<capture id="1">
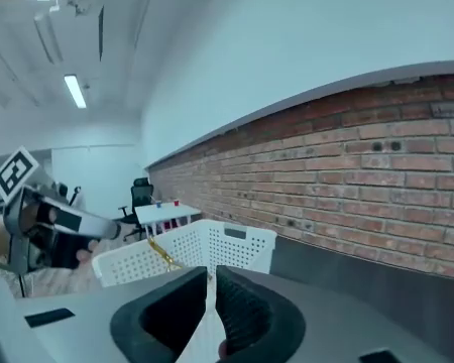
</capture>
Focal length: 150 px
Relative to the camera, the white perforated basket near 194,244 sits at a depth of 455mm.
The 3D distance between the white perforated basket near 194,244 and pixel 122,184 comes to 4044mm.
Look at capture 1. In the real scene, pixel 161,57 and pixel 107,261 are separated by 2919mm, point to point.
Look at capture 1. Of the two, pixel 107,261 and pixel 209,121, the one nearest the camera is pixel 107,261.
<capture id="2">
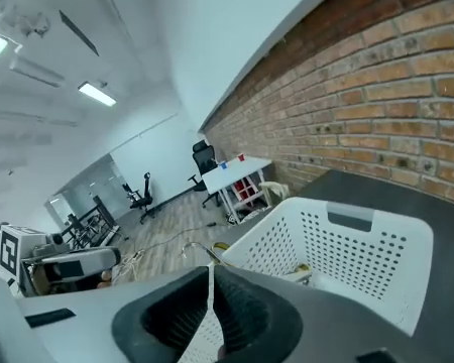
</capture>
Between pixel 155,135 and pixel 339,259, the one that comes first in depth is pixel 339,259.
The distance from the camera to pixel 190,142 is 4030mm.
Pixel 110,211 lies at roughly 4005mm from the camera.
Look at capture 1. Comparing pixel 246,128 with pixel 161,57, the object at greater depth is pixel 161,57.
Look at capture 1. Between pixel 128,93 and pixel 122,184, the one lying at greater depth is pixel 122,184.
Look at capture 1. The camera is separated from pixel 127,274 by 271mm.
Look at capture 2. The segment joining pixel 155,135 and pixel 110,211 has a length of 2843mm.
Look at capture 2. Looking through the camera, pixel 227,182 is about 1298mm away.
